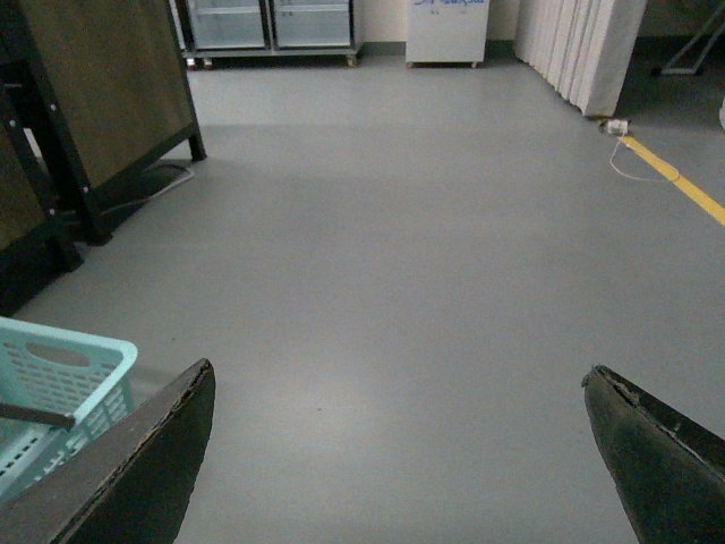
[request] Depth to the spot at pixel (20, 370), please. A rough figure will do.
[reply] 25 in
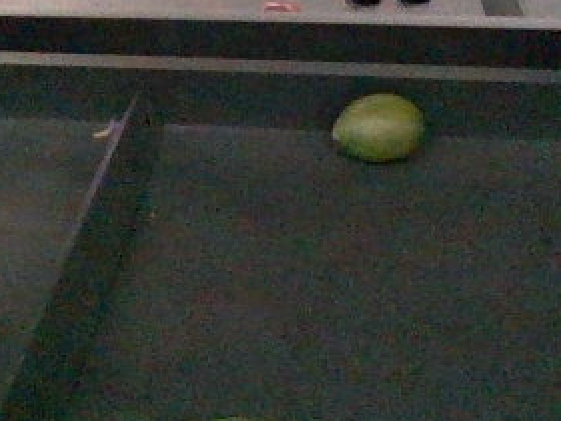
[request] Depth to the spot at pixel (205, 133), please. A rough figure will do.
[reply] 33 in
